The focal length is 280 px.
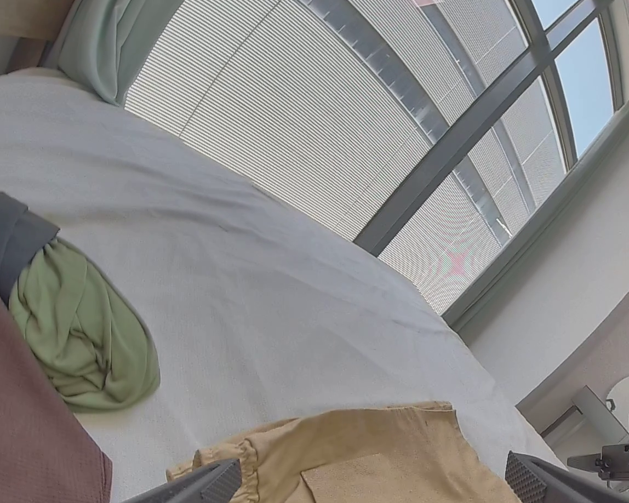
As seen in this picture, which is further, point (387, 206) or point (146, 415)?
point (387, 206)

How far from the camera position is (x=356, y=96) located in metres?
1.20

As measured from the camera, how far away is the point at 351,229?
155.9cm

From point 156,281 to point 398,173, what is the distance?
1395 mm

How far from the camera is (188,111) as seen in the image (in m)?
1.00

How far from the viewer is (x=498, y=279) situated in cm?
182.2

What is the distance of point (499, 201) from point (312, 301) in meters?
1.73

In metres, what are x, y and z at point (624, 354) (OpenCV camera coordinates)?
(2.542, 0.702, 1.362)

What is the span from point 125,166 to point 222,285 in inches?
12.37

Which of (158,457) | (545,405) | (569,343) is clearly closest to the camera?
(158,457)

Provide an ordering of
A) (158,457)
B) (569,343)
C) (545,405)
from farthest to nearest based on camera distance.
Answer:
(545,405) → (569,343) → (158,457)

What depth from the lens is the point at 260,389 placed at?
0.26 m

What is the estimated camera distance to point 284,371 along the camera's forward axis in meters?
0.30

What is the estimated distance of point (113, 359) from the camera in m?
0.17

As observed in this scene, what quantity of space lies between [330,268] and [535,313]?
1754 millimetres

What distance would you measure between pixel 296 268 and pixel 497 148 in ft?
5.10

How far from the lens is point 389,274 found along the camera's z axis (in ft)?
4.39

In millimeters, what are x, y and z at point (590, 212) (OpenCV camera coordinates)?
(1982, -417, 1516)

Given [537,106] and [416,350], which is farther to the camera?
[537,106]

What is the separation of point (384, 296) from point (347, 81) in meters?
0.91

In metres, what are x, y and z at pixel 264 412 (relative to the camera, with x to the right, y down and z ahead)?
(-0.050, 0.144, 0.233)

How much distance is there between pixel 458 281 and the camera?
1.89 metres
